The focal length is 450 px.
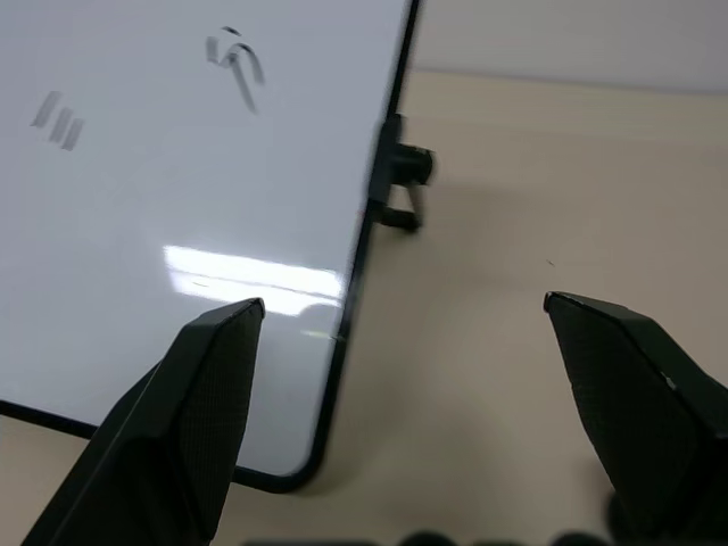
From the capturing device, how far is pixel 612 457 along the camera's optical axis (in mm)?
79

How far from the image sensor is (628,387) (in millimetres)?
74

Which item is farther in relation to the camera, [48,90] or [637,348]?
[48,90]

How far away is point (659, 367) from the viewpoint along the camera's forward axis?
0.07 m

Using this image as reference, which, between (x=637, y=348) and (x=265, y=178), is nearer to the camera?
(x=637, y=348)

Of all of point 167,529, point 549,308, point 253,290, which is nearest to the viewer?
point 167,529

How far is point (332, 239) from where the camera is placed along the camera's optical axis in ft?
0.52

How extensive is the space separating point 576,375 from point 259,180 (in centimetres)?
12.3

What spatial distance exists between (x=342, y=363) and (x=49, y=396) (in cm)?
10.5

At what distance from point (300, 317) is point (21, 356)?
105 mm

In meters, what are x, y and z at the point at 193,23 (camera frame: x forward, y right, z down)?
(0.185, -0.068, -0.104)

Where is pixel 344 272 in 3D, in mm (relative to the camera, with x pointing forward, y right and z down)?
(156, -5, 0)

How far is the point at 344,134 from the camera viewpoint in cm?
16.5

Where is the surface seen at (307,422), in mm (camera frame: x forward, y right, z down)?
(145, -16, 49)

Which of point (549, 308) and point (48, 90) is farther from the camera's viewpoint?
point (48, 90)

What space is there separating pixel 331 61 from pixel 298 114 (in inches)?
0.97

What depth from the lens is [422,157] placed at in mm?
163

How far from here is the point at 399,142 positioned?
0.17m

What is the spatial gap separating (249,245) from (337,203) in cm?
3.5

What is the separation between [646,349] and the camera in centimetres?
7.1

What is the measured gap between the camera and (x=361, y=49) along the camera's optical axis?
171 millimetres

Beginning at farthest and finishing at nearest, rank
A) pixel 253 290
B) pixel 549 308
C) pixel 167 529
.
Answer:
pixel 253 290 → pixel 549 308 → pixel 167 529
